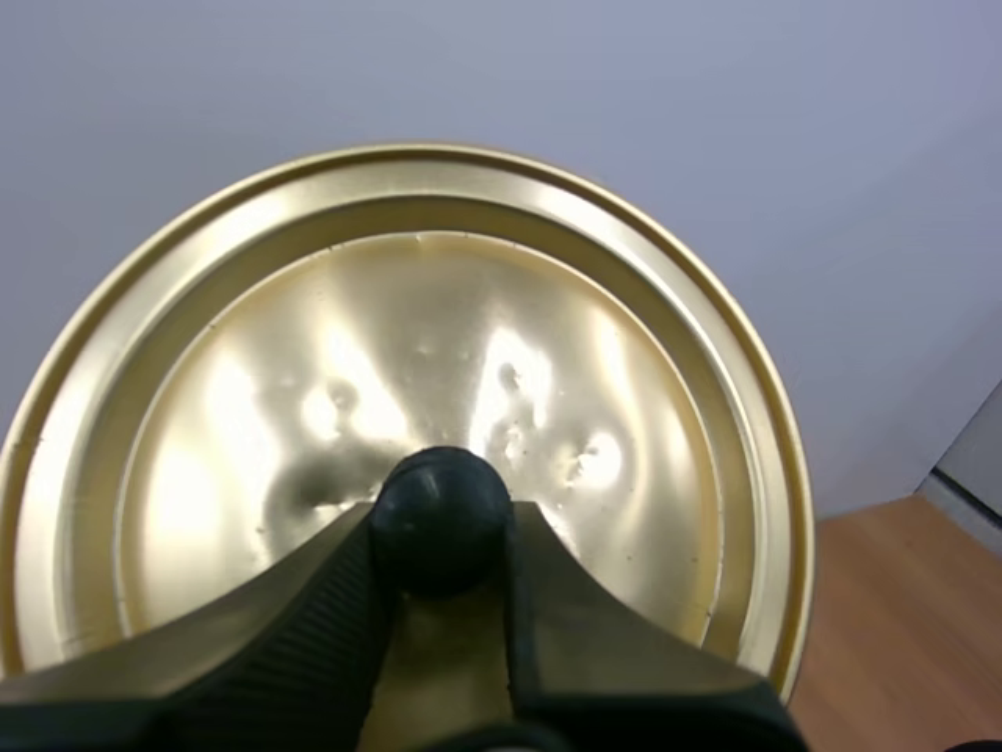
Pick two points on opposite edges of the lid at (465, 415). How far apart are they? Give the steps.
True size ~ 16.1 cm
Opposite edges: (23, 403), (794, 424)
Size in the image = sqrt((794 - 23)**2 + (424 - 403)**2) = 771 px
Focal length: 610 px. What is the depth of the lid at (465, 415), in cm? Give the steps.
Depth = focal length * true size / size in the image = 610 * 16.1 / 771 = 12.7 cm
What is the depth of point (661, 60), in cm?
26.3
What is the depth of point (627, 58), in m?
0.255
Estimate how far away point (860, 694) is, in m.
0.499
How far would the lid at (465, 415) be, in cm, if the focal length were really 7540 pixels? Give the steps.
Depth = focal length * true size / size in the image = 7540 * 16.1 / 771 = 157.5 cm
